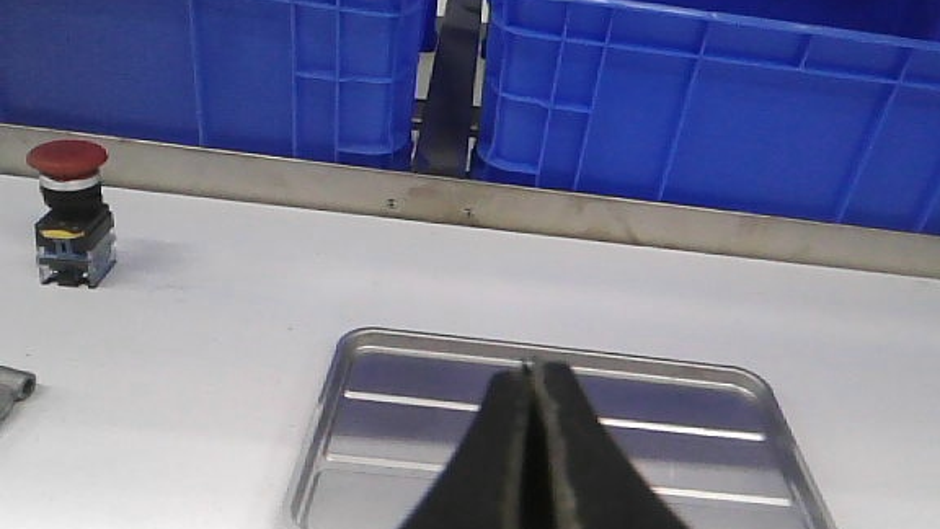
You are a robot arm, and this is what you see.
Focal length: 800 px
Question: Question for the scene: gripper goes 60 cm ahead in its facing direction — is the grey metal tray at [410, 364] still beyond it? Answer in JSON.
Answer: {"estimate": false}

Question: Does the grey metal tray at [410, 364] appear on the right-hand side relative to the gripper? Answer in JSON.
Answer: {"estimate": false}

